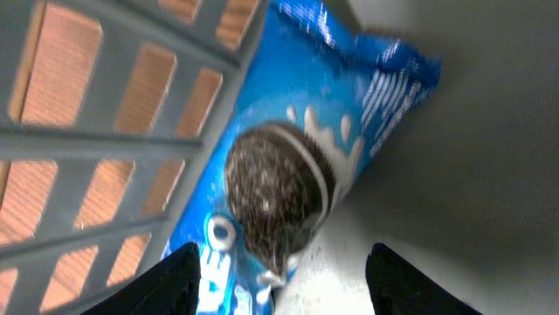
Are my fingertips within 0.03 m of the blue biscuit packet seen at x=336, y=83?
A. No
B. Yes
A. No

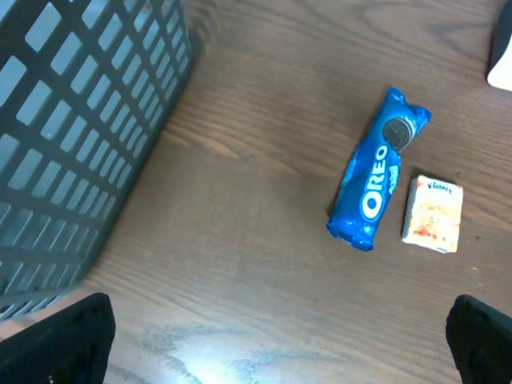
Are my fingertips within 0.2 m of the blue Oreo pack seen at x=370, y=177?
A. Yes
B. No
B. No

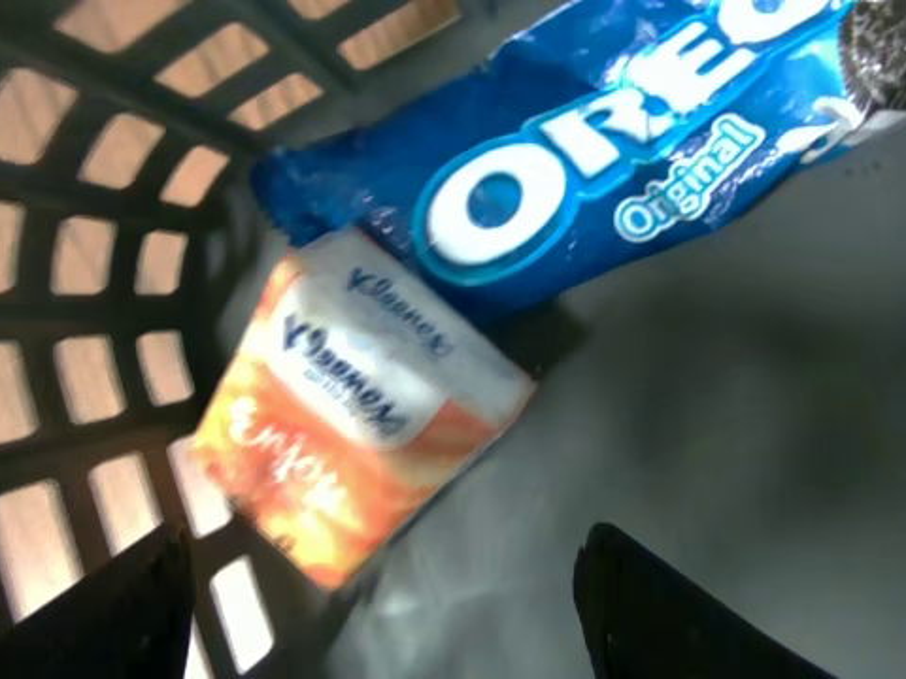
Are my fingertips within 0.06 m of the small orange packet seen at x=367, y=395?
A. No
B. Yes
B. Yes

